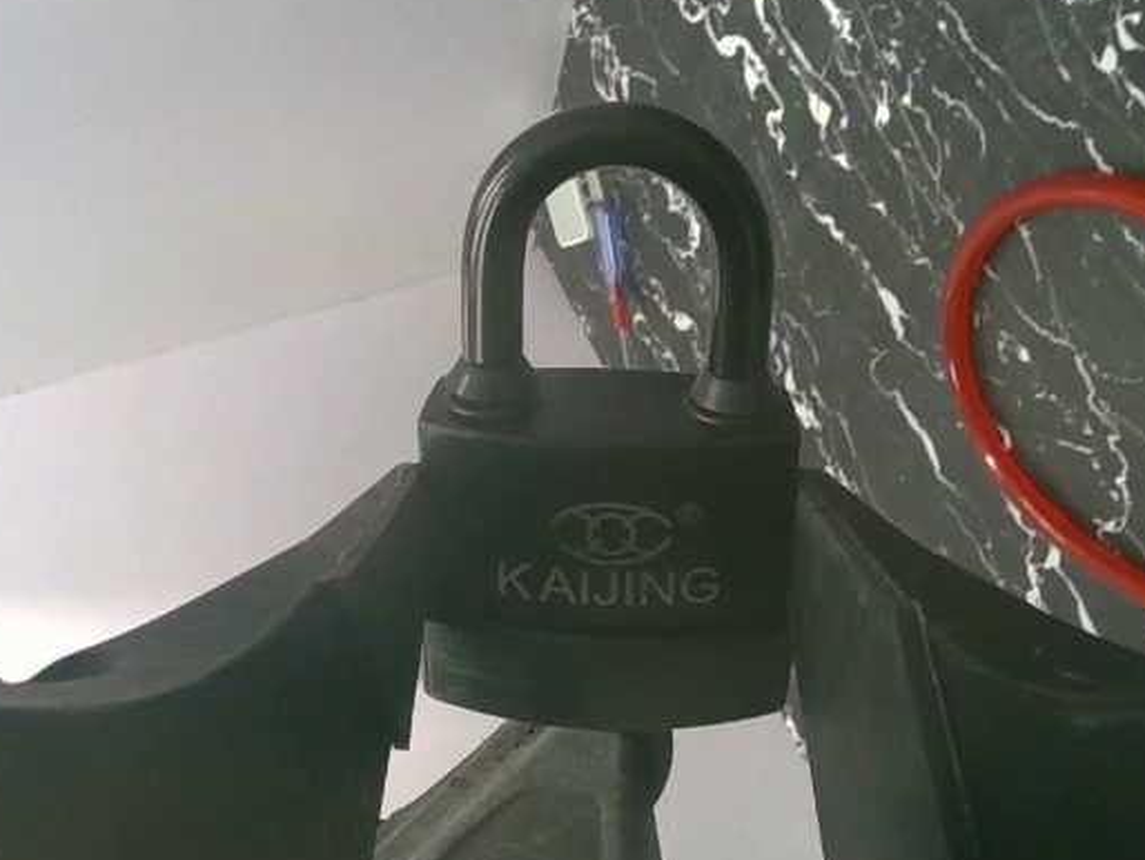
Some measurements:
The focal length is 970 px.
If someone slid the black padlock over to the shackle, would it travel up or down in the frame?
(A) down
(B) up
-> (B) up
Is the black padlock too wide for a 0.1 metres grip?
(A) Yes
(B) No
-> (B) No
